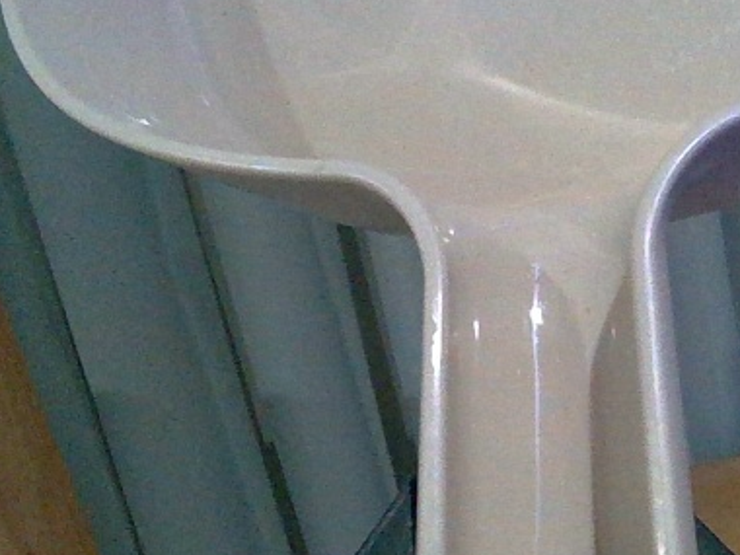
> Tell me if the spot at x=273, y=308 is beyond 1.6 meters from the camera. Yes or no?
No
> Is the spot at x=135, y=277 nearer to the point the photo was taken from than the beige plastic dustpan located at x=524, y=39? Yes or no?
No
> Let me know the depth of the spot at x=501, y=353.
Roughly 0.094 meters
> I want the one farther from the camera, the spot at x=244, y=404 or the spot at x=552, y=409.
The spot at x=244, y=404
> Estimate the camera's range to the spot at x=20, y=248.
Roughly 0.760 meters
